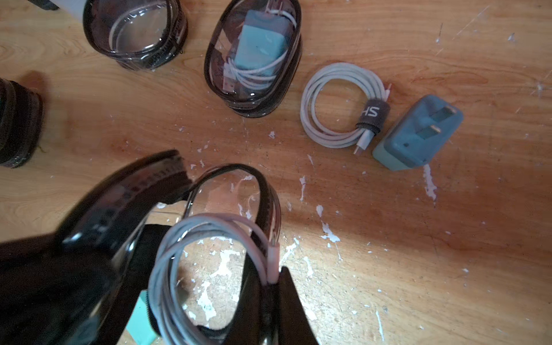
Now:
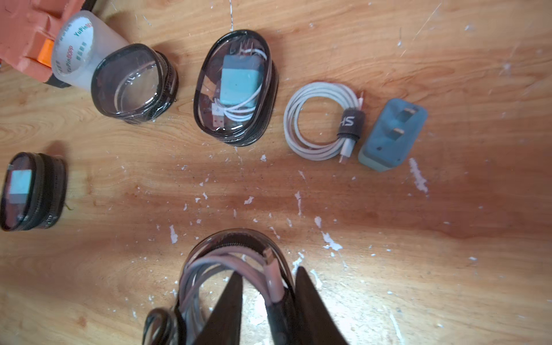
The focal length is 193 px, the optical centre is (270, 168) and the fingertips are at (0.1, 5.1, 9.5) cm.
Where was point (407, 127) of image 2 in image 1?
[442, 127]
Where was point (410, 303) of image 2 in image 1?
[397, 303]
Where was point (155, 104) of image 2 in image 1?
[157, 51]
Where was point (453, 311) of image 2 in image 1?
[437, 317]
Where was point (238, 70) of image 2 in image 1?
[262, 30]
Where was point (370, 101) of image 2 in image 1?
[395, 95]
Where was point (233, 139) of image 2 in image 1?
[243, 106]
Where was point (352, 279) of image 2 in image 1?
[344, 272]
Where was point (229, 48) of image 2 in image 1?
[254, 4]
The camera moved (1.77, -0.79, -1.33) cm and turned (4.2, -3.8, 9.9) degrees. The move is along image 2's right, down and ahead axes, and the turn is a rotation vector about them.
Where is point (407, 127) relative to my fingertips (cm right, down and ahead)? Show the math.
Same point in image 1: (442, 127)
Lens distortion: small
With the camera's turn undone = (442, 127) rotated by (-4.2, 3.8, -9.9) degrees = (454, 108)
Shift in x = 454 - 407 = 47 px
Pixels from centre = 454 - 270 = 184 px
Depth = (focal length * move right - pixels from centre * move ahead) / shift = (193 * 1.77 - 184 * (-1.33)) / 47 = (341.61 - (-244.72)) / 47 = 586.33 / 47 = 12.5 cm
Right of the camera: about 8.9 cm
Down from the camera: about -2.5 cm
From the fingertips = (right, down, depth) - fingertips = (8.9, -2.5, 12.5) - (0.1, 5.1, 9.5) = (8.8, -7.6, 3.0) cm
If I closed now, would that point be between the fingertips? no
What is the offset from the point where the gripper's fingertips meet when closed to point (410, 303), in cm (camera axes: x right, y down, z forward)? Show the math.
Same point in image 1: (397, 303)
Lens distortion: small
With the camera's turn undone = (397, 303) rotated by (-4.2, 3.8, -9.9) degrees = (449, 305)
Shift in x = 449 - 410 = 39 px
Pixels from centre = 449 - 270 = 179 px
Depth = (focal length * move right - pixels from centre * move ahead) / shift = (193 * 1.77 - 179 * (-1.33)) / 39 = (341.61 - (-238.07)) / 39 = 579.68 / 39 = 14.9 cm
Right of the camera: about 10.9 cm
Down from the camera: about 9.7 cm
From the fingertips = (right, down, depth) - fingertips = (10.9, 9.7, 14.9) - (0.1, 5.1, 9.5) = (10.8, 4.6, 5.4) cm
If I closed now, would that point be between the fingertips? no
